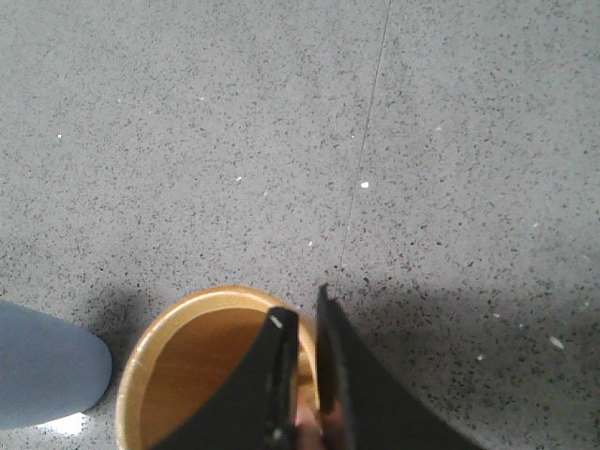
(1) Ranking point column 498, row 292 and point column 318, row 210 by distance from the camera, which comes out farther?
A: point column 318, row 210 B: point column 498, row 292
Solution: A
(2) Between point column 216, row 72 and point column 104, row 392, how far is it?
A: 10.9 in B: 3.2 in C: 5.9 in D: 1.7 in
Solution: A
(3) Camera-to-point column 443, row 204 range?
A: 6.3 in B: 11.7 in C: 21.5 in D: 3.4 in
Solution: B
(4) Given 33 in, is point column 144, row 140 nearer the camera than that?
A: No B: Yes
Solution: B
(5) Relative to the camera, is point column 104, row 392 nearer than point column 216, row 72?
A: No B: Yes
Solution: B
